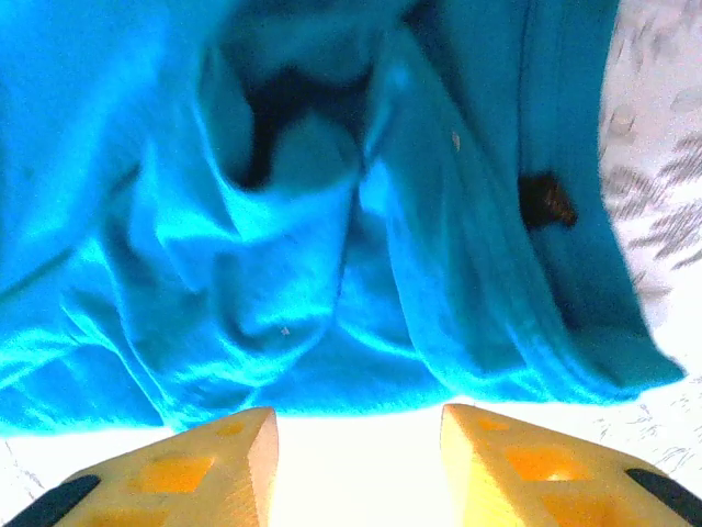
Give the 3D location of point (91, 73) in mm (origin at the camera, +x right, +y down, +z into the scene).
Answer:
(-102, -73, 164)

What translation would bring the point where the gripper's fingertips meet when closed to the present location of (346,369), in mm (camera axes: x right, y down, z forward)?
(-4, 5, 71)

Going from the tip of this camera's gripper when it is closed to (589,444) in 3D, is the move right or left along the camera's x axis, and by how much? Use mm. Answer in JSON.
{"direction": "right", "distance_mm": 38}

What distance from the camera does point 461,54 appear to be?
0.124m

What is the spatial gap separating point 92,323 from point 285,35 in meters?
0.143

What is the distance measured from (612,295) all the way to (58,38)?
220mm

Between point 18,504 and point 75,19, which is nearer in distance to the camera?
point 75,19

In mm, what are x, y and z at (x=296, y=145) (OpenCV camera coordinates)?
(-16, -33, 121)

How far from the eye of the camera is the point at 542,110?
0.121m

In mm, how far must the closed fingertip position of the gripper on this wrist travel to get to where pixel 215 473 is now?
36

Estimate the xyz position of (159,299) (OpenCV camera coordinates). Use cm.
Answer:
(-7.8, 1.4, 17.0)

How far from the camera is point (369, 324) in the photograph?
150mm

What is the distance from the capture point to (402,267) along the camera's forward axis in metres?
0.123

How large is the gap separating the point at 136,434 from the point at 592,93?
0.846 ft

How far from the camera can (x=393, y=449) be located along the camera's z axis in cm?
18.1

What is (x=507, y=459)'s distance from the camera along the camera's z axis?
0.068 m

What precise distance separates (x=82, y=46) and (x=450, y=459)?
0.188 meters

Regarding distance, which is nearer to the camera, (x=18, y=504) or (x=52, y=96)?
(x=52, y=96)

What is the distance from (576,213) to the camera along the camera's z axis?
0.426ft

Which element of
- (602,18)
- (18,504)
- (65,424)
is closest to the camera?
(602,18)

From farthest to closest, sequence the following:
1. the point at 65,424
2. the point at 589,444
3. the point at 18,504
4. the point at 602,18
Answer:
the point at 18,504, the point at 65,424, the point at 602,18, the point at 589,444

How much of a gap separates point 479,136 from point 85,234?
162mm

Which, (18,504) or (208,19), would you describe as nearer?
(208,19)

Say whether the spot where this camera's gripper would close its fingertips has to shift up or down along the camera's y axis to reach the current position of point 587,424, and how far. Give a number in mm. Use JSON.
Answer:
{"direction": "down", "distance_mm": 22}

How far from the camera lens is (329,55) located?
4.82 inches

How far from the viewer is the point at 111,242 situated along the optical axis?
172 millimetres

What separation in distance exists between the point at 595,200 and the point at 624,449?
91mm
